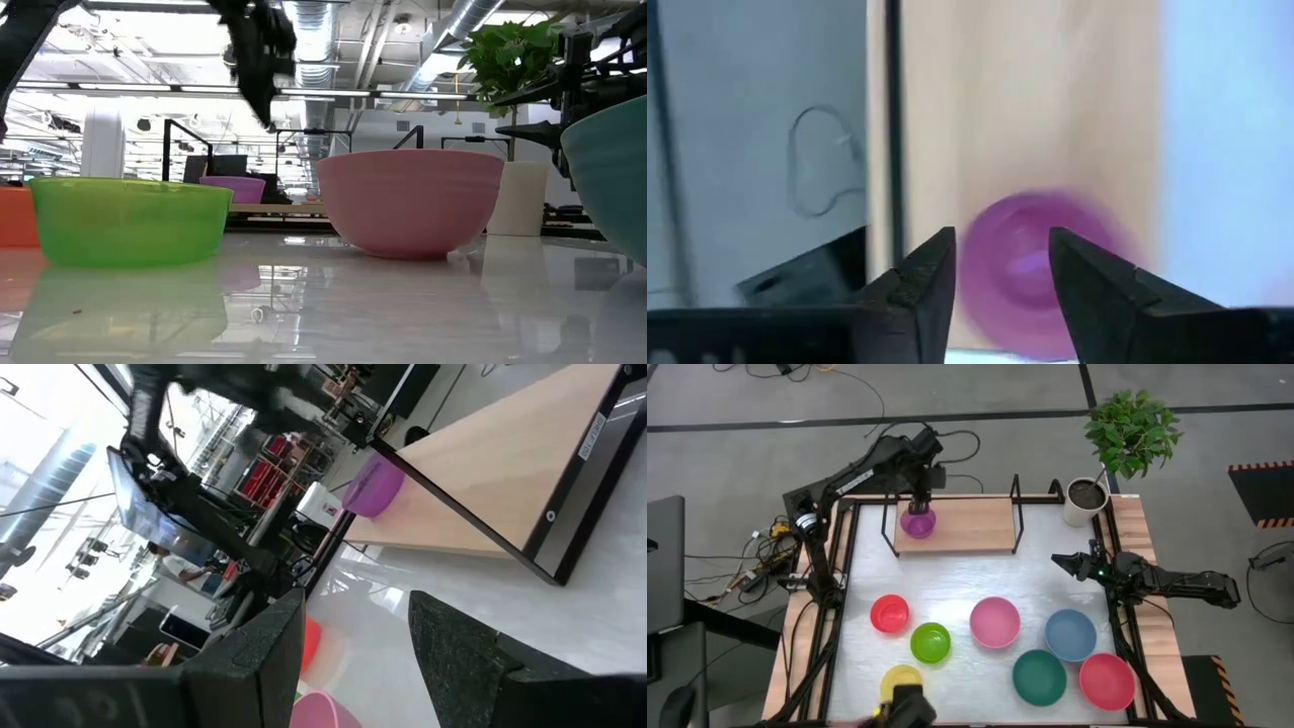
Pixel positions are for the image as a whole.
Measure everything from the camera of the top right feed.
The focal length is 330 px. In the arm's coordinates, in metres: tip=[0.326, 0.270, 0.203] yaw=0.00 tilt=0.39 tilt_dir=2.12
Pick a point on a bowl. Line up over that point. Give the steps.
Bowl: pixel (1036, 257)
Where the gripper would land: (1027, 206)
Gap right in the image ≈ 0.006 m
Gap up in the image ≈ -0.039 m
Image right, in the arm's axes = (cos(yaw), sin(yaw)) = (cos(0.00), sin(0.00)) = (1.000, 0.000)
Image up, in the arm's axes = (-sin(yaw), cos(yaw)) = (0.000, 1.000)
Move = gap right × image right + gap up × image up = 0.006 × (1.000, 0.000) + (-0.039) × (0.000, 1.000) = (0.006, -0.039) m
Target = tip + move = (0.326, 0.270) + (0.006, -0.039) = (0.332, 0.231) m
Distance to move = √(0.006² + (-0.039)²) = 0.039 m
Lined up before moving (within 0.02 m)? 0.039 ≥ 0.02, so no
